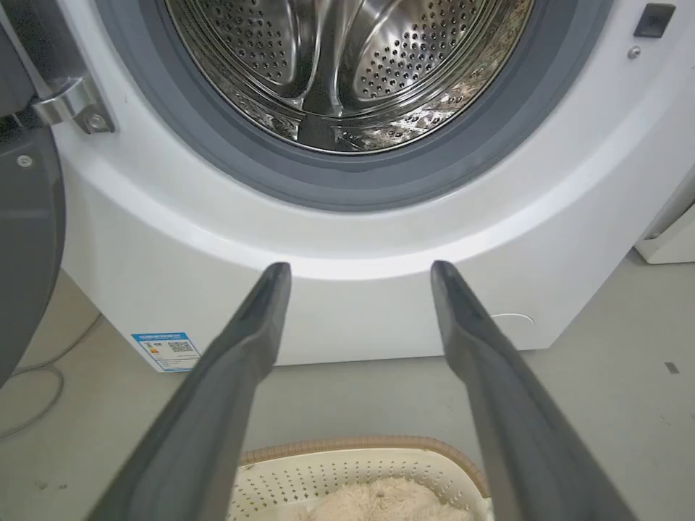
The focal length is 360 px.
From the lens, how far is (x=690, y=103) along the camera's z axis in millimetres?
253

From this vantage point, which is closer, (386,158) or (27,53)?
(27,53)

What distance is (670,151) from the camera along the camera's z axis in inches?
11.24

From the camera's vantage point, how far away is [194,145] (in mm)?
295

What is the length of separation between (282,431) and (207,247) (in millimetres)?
301

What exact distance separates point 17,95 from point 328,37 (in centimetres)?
47.7

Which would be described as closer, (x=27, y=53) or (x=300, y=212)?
(x=27, y=53)

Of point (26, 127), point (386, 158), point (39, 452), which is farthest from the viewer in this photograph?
point (39, 452)

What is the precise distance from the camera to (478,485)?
1.072 ft

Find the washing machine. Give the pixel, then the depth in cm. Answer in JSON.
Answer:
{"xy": [356, 289], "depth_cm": 41.3}

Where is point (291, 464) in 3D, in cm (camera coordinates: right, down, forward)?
(-5.7, 20.6, 36.7)

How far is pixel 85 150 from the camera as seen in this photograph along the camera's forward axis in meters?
0.29

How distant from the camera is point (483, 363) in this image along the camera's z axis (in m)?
0.07

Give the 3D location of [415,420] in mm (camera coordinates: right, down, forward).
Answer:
(99, 231, 515)

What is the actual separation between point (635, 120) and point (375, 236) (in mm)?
253

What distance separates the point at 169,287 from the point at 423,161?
0.990ft

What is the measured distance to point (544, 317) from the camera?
0.48m

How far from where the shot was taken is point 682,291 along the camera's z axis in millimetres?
658
